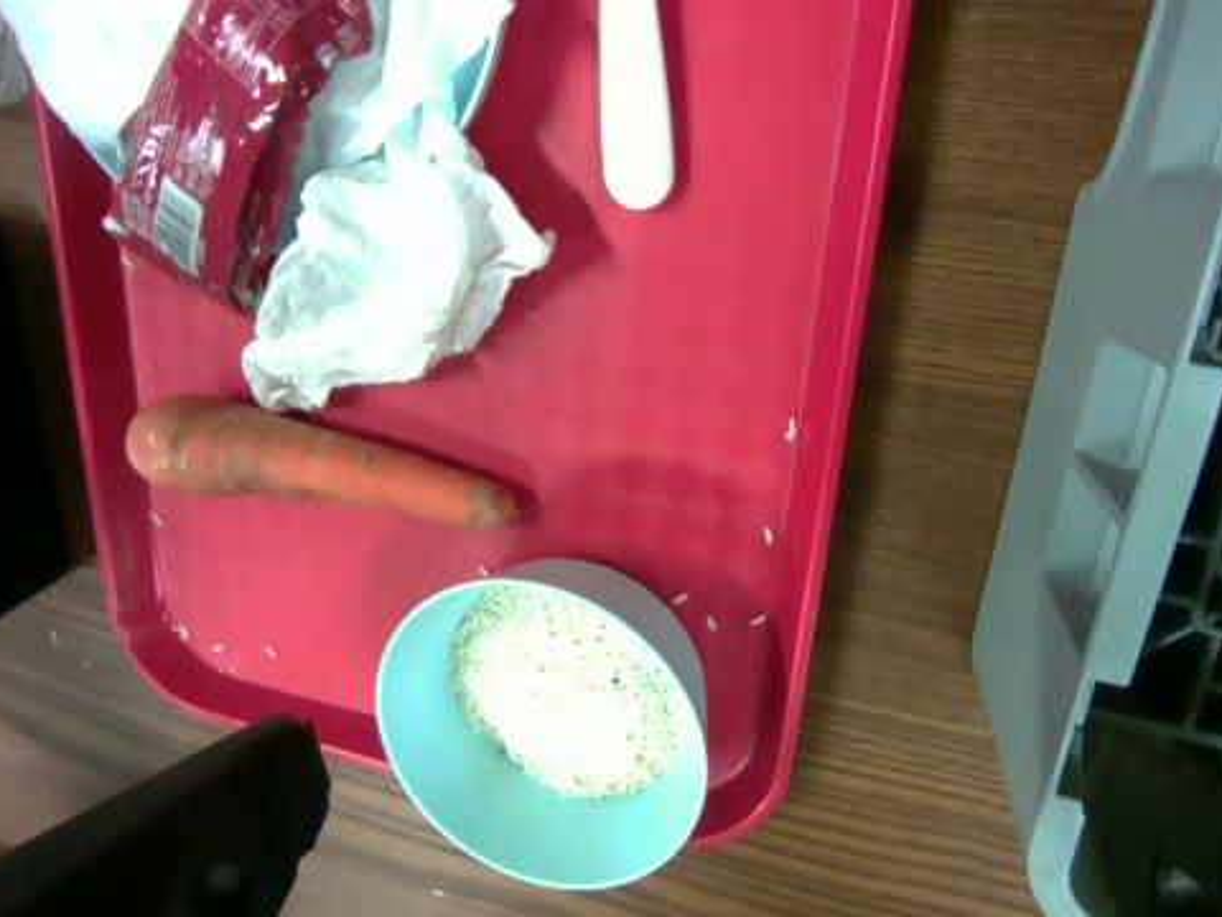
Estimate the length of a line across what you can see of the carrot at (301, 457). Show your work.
Actual span ≈ 13.5 cm
Opposite edges: (126, 436), (497, 482)
Apparent span = √((497 - 126)² + (482 - 436)²) = 374 px
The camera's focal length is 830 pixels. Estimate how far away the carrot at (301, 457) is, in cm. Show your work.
Depth = focal length · actual span / apparent span = 830 · 13.5 / 374 = 30.0 cm
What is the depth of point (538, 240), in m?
0.250
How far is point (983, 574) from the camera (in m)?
0.270
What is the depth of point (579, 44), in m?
0.251
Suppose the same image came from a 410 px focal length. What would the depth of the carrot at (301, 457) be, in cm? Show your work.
Depth = focal length · actual span / apparent span = 410 · 13.5 / 374 = 14.8 cm
